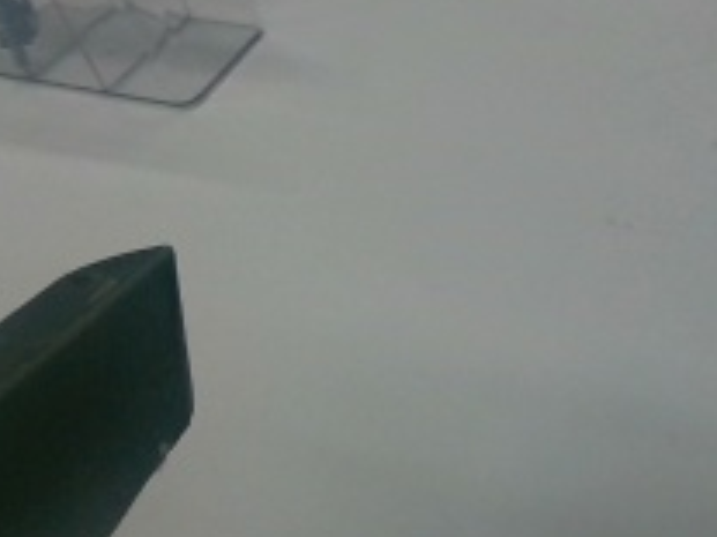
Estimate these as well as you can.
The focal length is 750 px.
| line length point (542,452) to point (216,244) (cm) | 12.9 |
| far object point (587,504) vs point (680,161) | point (680,161) |
| point (573,5) distance from point (621,109) (cm) | 7.1 |
| point (621,109) camera depth (cm) | 26.0 |
| farthest of point (573,5) and point (216,244) | point (573,5) |
